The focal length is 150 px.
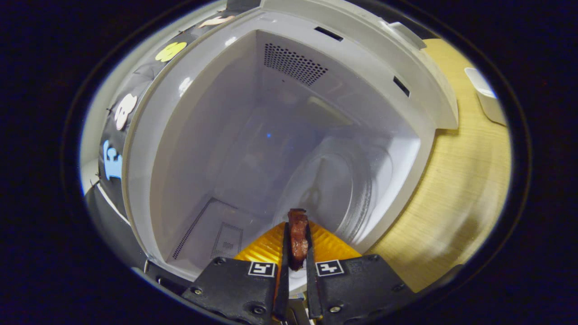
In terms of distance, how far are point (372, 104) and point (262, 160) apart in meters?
0.276

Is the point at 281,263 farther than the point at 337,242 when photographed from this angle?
No

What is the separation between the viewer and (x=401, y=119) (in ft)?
0.342

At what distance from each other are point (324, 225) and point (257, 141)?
25.0cm

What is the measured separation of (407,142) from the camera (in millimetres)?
121

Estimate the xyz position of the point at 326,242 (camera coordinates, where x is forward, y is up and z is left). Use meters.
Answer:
(0.092, -0.065, -0.027)

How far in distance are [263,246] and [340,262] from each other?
54 mm

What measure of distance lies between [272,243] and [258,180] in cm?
26.9

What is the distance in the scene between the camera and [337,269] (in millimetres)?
55

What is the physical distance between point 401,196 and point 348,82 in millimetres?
139

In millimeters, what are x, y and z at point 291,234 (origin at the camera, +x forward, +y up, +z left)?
(102, -61, -1)

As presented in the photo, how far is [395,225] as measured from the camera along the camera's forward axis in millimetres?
137

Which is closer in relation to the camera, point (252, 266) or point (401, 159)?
point (252, 266)

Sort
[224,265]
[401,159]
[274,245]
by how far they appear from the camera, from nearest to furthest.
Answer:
1. [224,265]
2. [274,245]
3. [401,159]

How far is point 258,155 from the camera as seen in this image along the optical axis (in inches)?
13.25

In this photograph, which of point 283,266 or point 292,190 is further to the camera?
point 292,190

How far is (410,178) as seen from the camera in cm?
11.4

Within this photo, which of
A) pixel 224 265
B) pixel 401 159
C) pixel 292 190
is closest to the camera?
pixel 224 265

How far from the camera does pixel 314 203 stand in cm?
21.5

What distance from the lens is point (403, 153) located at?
12.4 centimetres

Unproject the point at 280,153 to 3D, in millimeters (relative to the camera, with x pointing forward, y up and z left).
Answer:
(339, 34, 25)

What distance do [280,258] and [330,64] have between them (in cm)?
16.6

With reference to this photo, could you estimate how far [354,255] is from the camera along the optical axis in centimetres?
7.2
